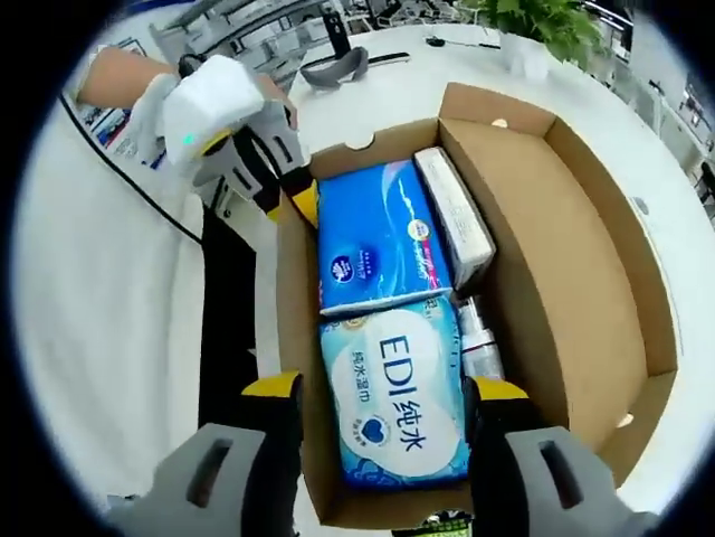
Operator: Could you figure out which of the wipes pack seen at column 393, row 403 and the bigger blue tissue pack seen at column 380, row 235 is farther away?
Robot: The bigger blue tissue pack is further away.
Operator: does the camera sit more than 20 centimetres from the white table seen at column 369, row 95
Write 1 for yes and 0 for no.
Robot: 1
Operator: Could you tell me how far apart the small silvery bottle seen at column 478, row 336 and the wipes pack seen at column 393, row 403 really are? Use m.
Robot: approx 0.081 metres
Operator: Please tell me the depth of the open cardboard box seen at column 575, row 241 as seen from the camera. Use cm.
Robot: Somewhere near 13.1 centimetres.
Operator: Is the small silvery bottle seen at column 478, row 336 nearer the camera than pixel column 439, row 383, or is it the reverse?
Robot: The nearer one is pixel column 439, row 383.
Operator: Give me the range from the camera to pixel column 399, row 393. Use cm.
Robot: About 12.8 centimetres.
